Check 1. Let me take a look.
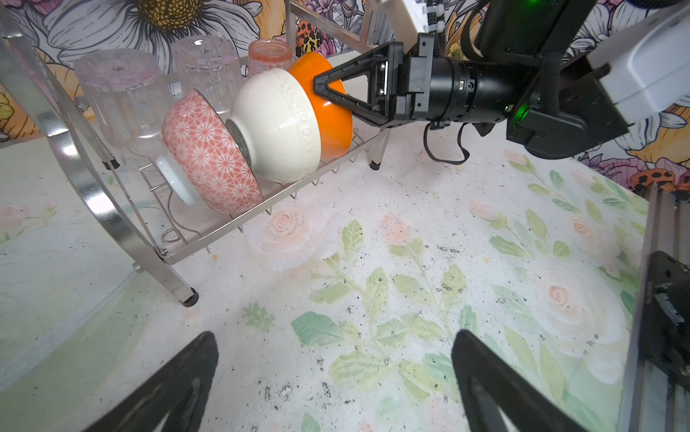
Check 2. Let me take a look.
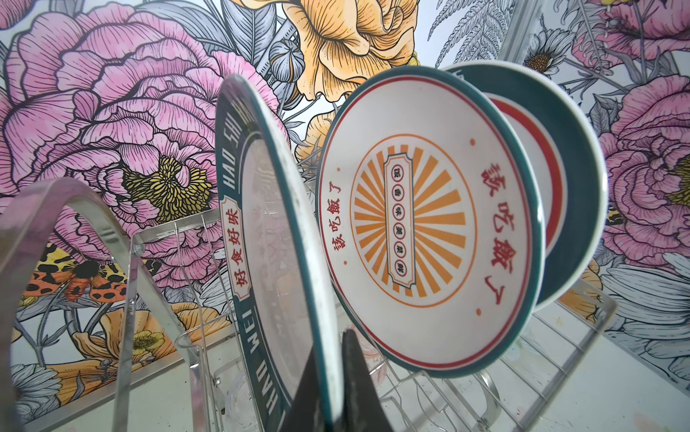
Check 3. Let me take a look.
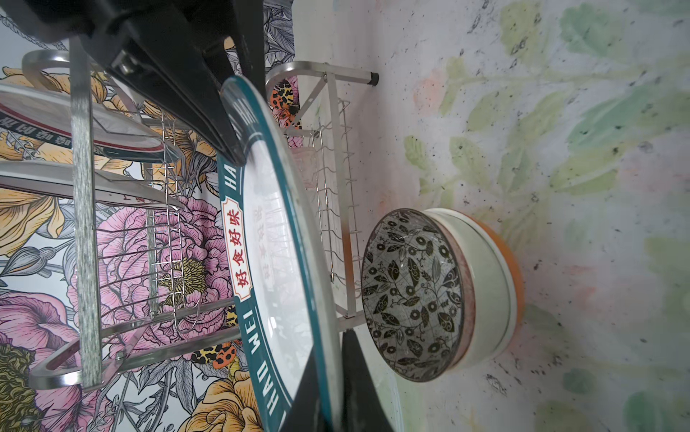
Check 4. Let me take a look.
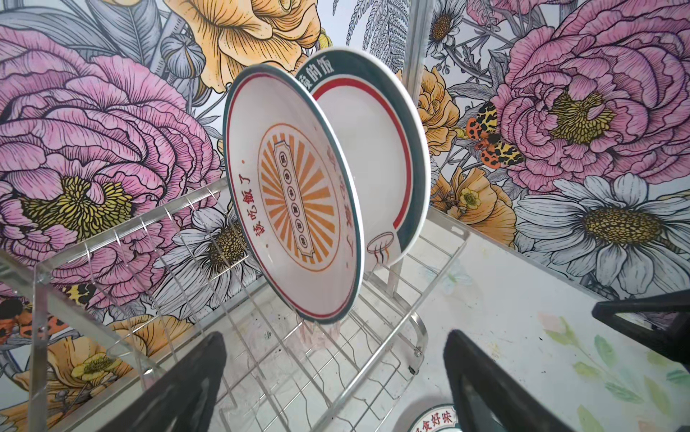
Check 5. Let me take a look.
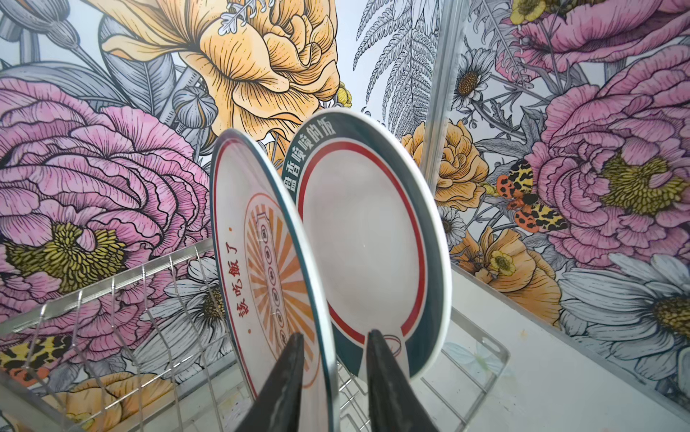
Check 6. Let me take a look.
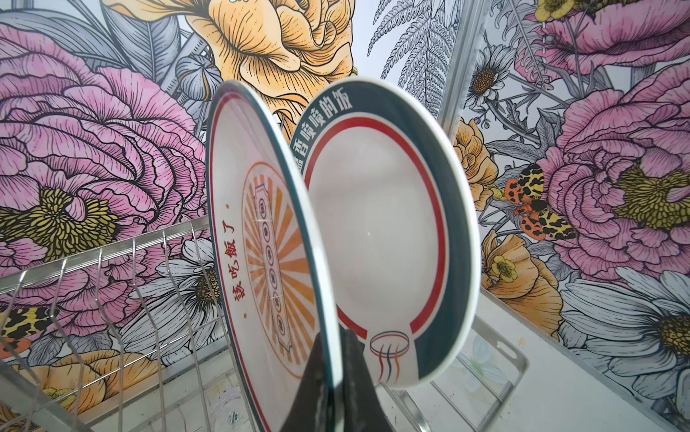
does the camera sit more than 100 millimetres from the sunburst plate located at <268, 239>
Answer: yes
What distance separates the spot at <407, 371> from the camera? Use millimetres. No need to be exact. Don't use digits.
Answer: one hundred forty-two millimetres
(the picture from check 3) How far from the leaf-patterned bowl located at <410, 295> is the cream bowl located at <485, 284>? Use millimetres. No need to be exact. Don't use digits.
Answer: ninety-six millimetres
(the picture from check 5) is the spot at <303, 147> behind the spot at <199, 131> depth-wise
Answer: no
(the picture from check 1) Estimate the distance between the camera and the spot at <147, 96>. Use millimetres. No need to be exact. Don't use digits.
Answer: two hundred thirty-six millimetres
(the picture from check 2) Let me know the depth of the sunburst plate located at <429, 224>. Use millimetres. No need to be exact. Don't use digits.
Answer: one hundred sixty-eight millimetres
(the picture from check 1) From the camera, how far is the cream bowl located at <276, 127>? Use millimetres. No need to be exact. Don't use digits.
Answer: two hundred twenty-one millimetres
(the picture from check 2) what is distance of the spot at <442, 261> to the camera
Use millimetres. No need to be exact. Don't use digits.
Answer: one hundred sixty-two millimetres
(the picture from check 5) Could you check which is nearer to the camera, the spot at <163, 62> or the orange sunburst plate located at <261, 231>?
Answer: the orange sunburst plate located at <261, 231>
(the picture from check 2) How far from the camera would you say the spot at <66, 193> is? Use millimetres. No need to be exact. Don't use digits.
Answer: one hundred thirty-seven millimetres
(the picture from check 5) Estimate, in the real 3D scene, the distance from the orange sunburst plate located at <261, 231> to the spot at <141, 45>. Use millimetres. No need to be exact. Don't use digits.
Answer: two hundred seventy-three millimetres
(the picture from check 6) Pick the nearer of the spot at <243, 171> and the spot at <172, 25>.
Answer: the spot at <243, 171>
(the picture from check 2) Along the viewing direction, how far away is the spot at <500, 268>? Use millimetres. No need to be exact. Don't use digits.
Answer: one hundred twenty-five millimetres
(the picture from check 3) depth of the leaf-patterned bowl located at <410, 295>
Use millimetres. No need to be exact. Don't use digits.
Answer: two hundred thirty-five millimetres
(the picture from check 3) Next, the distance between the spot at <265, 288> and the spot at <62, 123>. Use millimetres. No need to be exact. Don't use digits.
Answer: three hundred sixty-five millimetres
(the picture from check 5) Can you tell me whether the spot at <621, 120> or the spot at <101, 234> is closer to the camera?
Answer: the spot at <101, 234>
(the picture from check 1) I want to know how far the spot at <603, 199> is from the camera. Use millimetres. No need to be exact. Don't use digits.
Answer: four hundred forty-two millimetres
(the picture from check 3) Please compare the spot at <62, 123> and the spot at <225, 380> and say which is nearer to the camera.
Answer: the spot at <62, 123>
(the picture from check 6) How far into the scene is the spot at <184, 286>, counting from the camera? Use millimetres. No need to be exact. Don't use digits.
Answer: four hundred eleven millimetres
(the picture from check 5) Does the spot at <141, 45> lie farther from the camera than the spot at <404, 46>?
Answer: no
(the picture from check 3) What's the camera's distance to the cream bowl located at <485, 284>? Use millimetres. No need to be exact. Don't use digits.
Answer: one hundred forty-eight millimetres
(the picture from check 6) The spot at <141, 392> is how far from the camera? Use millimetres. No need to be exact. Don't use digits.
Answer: four hundred nineteen millimetres
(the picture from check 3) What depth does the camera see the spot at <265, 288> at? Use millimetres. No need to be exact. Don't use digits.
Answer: one hundred ninety-three millimetres
